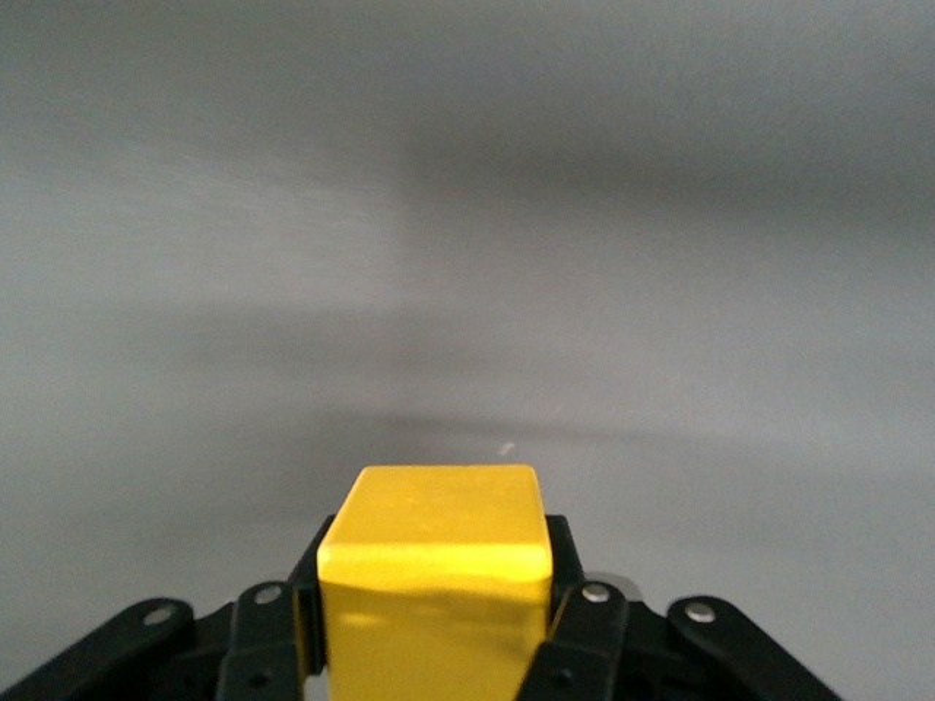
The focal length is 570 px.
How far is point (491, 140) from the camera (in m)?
0.256
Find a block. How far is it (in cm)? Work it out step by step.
Location: (436, 555)
Edge pixels: (319, 582), (552, 582)
Span in pixels = 552 - 319 = 233 px
Physical span: about 4.8 cm
Depth = focal length * physical span / span in pixels = 570 * 4.8 / 233 = 11.7 cm
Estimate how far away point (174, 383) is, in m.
0.281
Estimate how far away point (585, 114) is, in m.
0.252
